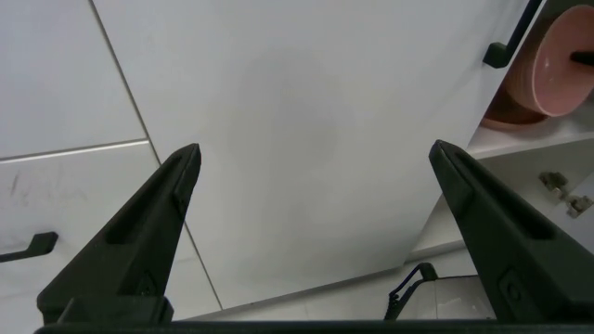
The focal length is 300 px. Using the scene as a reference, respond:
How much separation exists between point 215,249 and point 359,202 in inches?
7.52

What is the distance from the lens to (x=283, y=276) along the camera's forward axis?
47.6 centimetres

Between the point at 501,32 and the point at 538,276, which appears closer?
the point at 538,276

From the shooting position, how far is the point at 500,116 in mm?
451

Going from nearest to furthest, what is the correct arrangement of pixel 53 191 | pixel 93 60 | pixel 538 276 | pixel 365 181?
pixel 538 276, pixel 93 60, pixel 53 191, pixel 365 181

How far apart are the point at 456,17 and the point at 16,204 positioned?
40.3cm

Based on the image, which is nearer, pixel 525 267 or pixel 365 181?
pixel 525 267

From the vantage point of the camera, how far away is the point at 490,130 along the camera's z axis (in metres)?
0.456

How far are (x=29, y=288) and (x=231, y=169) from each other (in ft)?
0.906

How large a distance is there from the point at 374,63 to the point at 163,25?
16.3 centimetres

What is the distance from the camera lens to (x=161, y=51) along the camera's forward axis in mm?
201

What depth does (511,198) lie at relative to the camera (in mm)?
92

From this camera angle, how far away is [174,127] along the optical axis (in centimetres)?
24.3

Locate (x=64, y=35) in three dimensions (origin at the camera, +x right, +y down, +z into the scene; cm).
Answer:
(-14.0, -8.5, 18.2)

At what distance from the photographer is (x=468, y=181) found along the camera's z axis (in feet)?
0.337

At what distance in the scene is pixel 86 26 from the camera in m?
0.181

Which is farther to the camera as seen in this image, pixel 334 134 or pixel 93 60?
pixel 334 134

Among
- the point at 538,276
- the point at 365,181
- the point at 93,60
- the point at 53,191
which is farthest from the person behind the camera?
the point at 365,181

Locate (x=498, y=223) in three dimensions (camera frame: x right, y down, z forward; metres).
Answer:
(0.059, 0.014, 0.087)

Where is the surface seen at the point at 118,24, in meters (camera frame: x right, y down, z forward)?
(-0.108, -0.092, 0.184)

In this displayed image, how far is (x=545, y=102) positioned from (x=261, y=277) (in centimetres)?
47.4

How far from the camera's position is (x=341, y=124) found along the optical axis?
291 millimetres

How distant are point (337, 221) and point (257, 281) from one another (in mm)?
160
